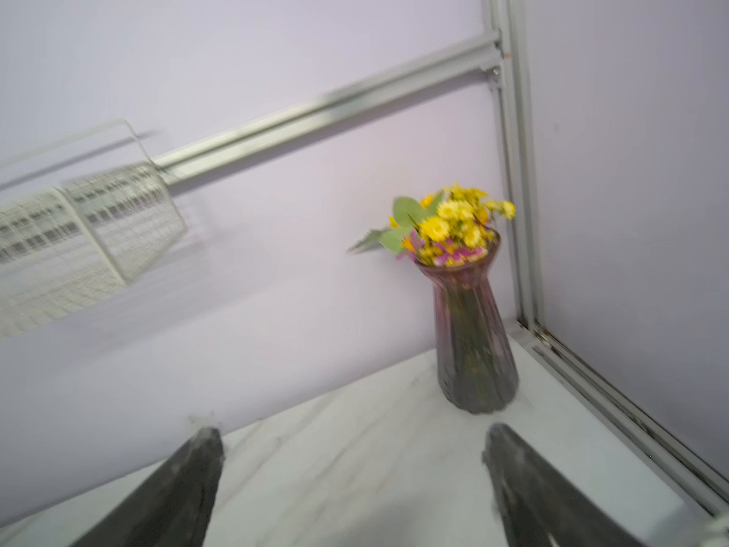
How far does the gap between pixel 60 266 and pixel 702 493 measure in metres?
0.74

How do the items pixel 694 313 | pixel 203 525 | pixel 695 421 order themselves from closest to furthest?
1. pixel 203 525
2. pixel 694 313
3. pixel 695 421

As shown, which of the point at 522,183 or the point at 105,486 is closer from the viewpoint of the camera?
the point at 522,183

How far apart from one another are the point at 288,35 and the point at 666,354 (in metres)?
0.51

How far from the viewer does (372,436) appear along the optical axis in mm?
418

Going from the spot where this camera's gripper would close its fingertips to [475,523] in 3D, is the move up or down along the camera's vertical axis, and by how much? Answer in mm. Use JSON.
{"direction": "down", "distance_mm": 182}

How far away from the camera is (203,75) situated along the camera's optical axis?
347 millimetres

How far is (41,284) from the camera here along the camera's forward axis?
37.7 cm

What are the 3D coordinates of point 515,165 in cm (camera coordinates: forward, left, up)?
(43.1, -20.6, 14.0)

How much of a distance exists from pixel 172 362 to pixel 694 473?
0.65 meters

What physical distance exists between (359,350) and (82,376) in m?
0.43

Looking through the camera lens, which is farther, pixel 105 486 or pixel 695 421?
pixel 105 486

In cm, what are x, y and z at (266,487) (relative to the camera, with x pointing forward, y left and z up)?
(40.5, 13.1, -26.4)

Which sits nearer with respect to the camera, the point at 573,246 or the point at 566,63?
the point at 566,63

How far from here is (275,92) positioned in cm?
36.8

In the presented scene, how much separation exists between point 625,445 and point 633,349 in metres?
0.10

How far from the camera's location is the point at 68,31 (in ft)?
1.02

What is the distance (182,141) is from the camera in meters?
0.36

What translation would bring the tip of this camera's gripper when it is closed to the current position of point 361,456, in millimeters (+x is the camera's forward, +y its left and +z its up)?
(301, 0, -169)

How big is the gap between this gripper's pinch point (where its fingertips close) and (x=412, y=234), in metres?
0.27

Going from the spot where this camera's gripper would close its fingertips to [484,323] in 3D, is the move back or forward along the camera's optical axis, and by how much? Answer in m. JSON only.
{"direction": "forward", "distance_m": 0.287}

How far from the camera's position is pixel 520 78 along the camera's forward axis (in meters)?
0.37

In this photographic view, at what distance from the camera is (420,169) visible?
443mm

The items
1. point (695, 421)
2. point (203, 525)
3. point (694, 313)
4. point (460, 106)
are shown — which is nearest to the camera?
point (203, 525)

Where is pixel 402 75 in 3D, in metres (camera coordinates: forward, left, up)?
(0.373, -0.045, 0.225)

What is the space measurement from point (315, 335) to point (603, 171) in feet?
1.38

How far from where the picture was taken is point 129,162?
1.179 feet
